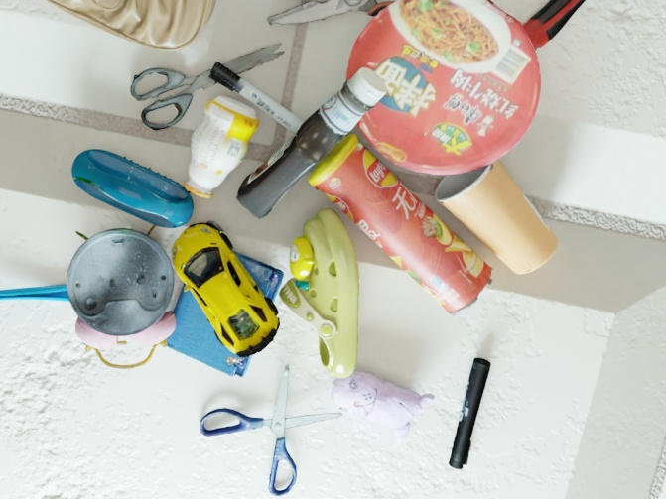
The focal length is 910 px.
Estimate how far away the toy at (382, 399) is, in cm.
103.1
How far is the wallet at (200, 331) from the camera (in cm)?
102.9
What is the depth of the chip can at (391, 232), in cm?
98.2
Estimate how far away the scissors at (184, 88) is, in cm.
100.7
